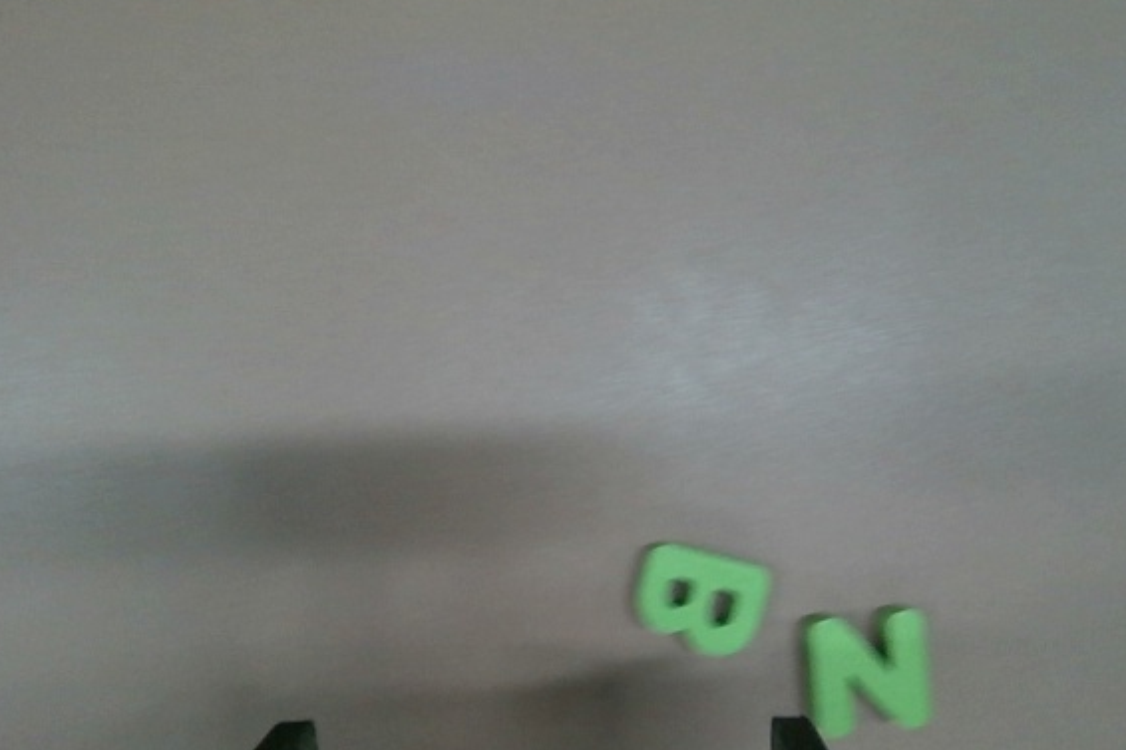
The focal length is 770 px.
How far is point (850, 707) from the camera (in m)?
0.201
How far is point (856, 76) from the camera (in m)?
0.200
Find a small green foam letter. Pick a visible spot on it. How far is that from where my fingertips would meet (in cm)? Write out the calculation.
Where the fingertips would meet: at (546, 731), depth ≈ 16.4 cm
Small green foam letter: at (842, 665), depth ≈ 19.9 cm
Ahead = object depth − fingertip depth = 19.9 − 16.4 = 3.5 cm
Right of the fingertips ≈ 7.4 cm
Down from the fingertips ≈ -0.4 cm
Distance = √(ahead² + right² + down²) = √(3.5² + 7.4² + (-0.4)²) = 8.2 cm
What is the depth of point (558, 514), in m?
0.201
